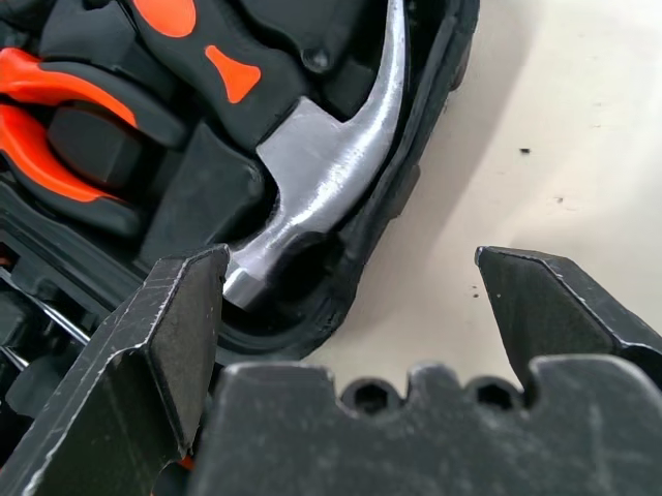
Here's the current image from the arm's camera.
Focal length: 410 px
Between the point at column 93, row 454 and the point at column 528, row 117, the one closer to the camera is the point at column 93, row 454.
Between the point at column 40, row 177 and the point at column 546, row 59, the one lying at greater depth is the point at column 40, row 177.
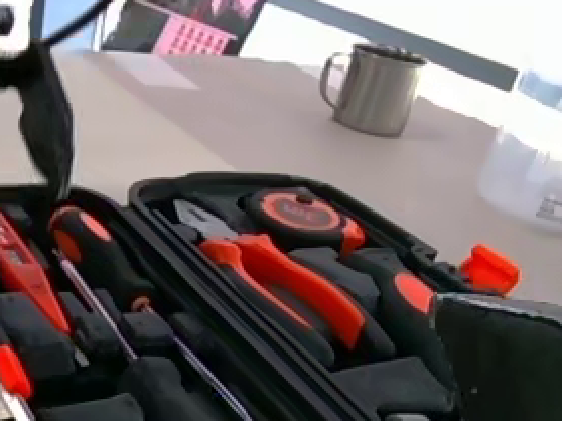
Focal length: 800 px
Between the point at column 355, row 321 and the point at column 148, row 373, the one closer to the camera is the point at column 148, row 373.
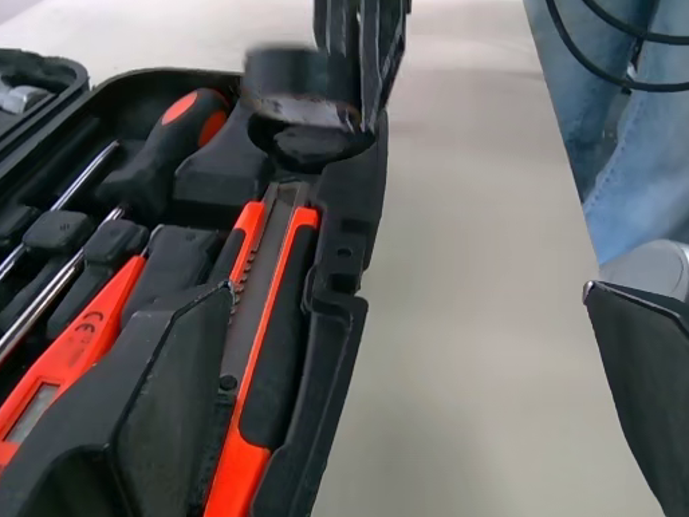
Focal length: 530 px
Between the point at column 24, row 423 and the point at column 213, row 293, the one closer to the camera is the point at column 213, row 293.
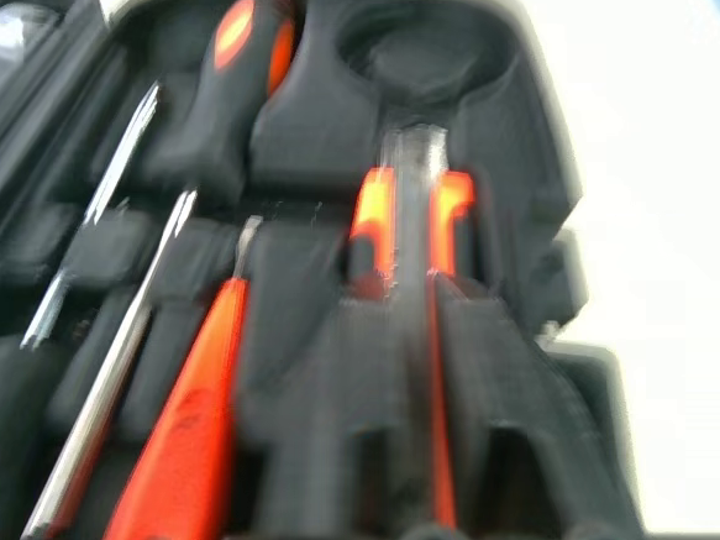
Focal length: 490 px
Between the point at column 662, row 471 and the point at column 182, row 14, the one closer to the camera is the point at column 662, row 471.
